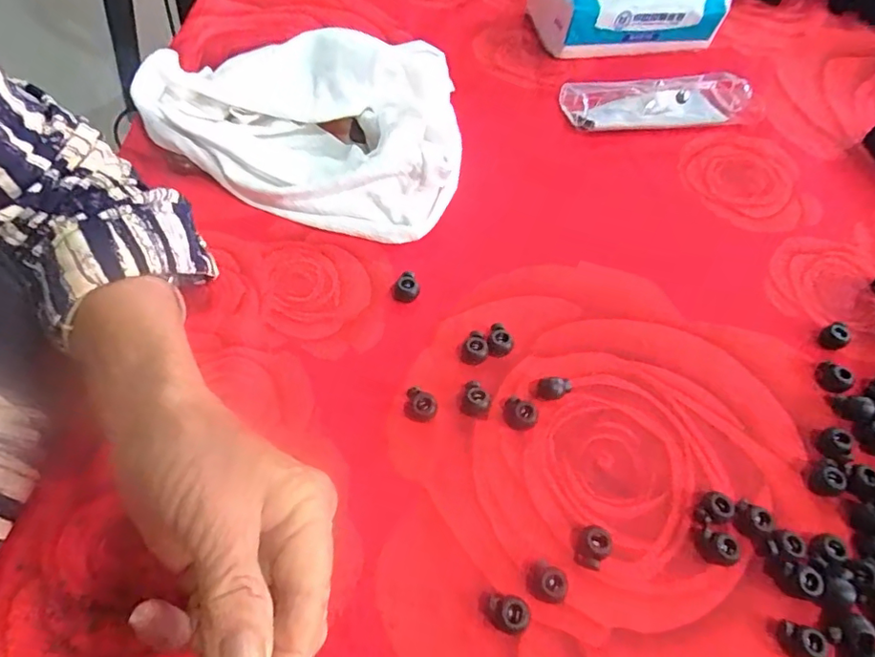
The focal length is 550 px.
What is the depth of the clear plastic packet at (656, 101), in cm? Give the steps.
Endpoints: (559, 106), (753, 93)
Real size: about 16.3 cm
Apparent size = sqrt((753 - 559)^2 + (106 - 93)^2) = 194 px
Depth = focal length * real size / apparent size = 550 * 16.3 / 194 = 46.2 cm
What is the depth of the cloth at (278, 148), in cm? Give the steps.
Endpoints: (131, 97), (463, 151)
Real size: about 24.4 cm
Apparent size = sqrt((463 - 131)^2 + (151 - 97)^2) = 336 px
Depth = focal length * real size / apparent size = 550 * 24.4 / 336 = 39.9 cm
